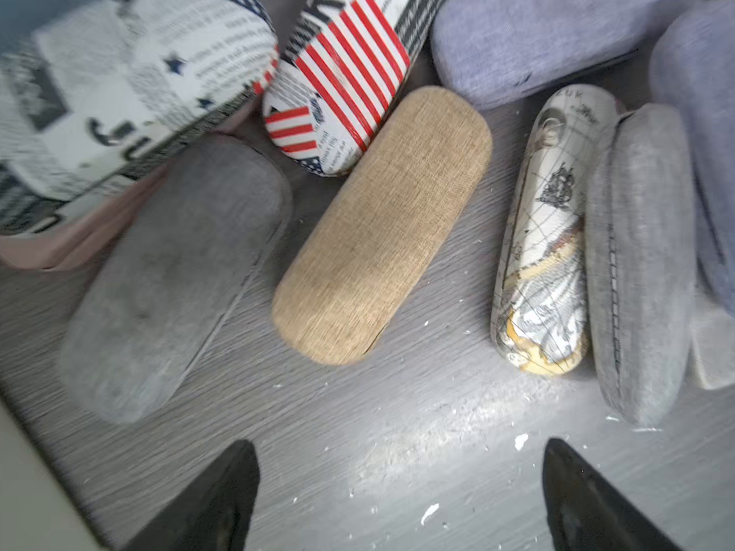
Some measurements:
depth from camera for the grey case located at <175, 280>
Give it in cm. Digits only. 17.1
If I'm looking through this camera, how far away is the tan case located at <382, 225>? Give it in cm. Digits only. 17.6
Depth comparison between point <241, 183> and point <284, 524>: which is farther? point <284, 524>
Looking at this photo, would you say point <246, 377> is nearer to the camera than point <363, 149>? No.
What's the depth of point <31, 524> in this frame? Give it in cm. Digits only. 21.6
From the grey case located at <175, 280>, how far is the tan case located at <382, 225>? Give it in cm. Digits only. 10.2
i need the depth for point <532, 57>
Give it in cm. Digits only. 17.4
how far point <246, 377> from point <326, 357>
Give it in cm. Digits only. 6.3
